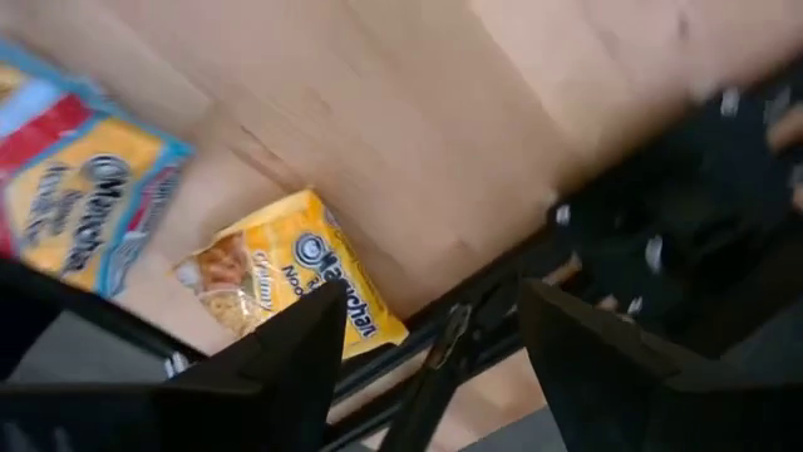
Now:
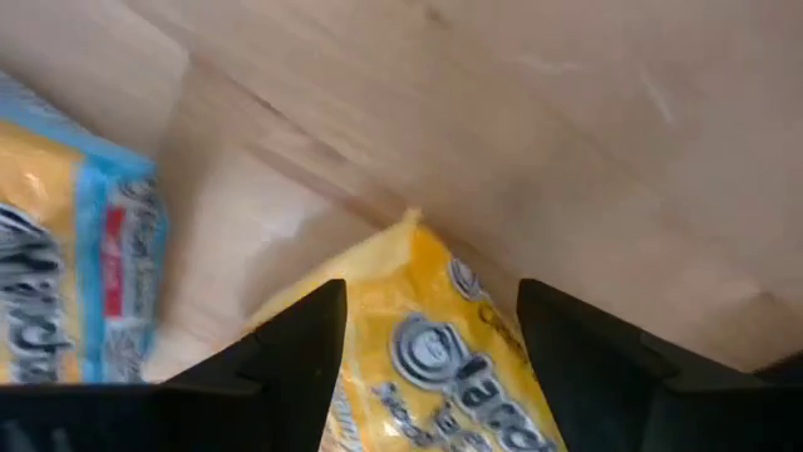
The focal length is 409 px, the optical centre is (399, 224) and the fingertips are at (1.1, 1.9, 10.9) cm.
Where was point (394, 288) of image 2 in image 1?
[297, 220]
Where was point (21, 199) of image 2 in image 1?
[128, 156]
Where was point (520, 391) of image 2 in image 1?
[351, 274]
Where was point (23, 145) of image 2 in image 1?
[136, 132]
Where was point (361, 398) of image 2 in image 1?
[275, 272]
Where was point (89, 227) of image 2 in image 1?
[149, 176]
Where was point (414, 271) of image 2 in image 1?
[308, 213]
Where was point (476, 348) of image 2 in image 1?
[332, 250]
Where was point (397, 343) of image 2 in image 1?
[296, 245]
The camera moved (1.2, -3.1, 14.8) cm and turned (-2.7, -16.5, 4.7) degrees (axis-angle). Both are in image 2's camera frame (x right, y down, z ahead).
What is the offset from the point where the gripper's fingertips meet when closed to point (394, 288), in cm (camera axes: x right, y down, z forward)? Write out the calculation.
In image 1: (297, 220)
Lens distortion: small
With the camera's turn undone = (297, 220) rotated by (2.7, 16.5, -4.7) degrees = (416, 204)
Shift in y = 204 − 288 = -84 px
Pixels from centre = 204 − 224 = -20 px
Depth = (focal length × move down − pixels from centre × move ahead) ÷ shift = (409 × (-3.1) − (-20) × 14.8) ÷ (-84) = (-1267.9 − (-296)) ÷ (-84) = -971.9 ÷ (-84) = 11.6 cm
Right of the camera = (x − centre x) × depth ÷ focal length = (394 − 399) × 11.6 ÷ 409 = -0.1 cm
Down from the camera = (y − centre y) × depth ÷ focal length = (288 − 224) × 11.6 ÷ 409 = 1.8 cm
Offset = (right, down, depth) − fingertips = (-0.1, 1.8, 11.6) − (1.1, 1.9, 10.9) = (-1.2, -0.1, 0.7) cm
If I closed now, would that point be between the fingertips? maybe
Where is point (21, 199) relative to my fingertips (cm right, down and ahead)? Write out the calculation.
In image 1: (128, 156)
Lens distortion: small
With the camera's turn undone = (128, 156) rotated by (2.7, 16.5, -4.7) degrees = (268, 161)
Shift in x = 268 − 21 = 247 px
Pixels from centre = 268 − 399 = -131 px
Depth = (focal length × move right − pixels from centre × move ahead) ÷ shift = (409 × 1.2 − (-131) × 14.8) ÷ 247 = (490.8 − (-1938.8)) ÷ 247 = 2429.6 ÷ 247 = 9.8 cm
Right of the camera = (x − centre x) × depth ÷ focal length = (21 − 399) × 9.8 ÷ 409 = -9.1 cm
Down from the camera = (y − centre y) × depth ÷ focal length = (199 − 224) × 9.8 ÷ 409 = -0.6 cm
Offset = (right, down, depth) − fingertips = (-9.1, -0.6, 9.8) − (1.1, 1.9, 10.9) = (-10.2, -2.5, -1.1) cm
If I closed now, would that point be between the fingertips? no
